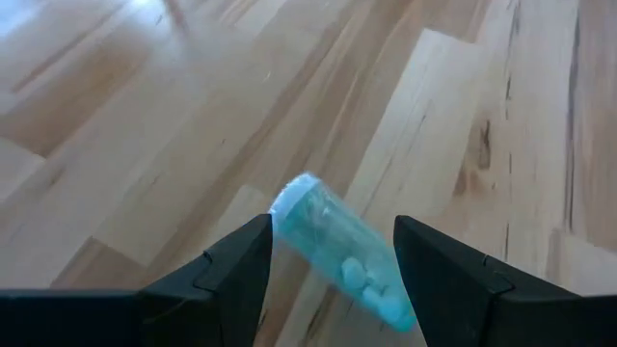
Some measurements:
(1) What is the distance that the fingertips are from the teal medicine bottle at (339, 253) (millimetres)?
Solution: The teal medicine bottle at (339, 253) is 12mm away.
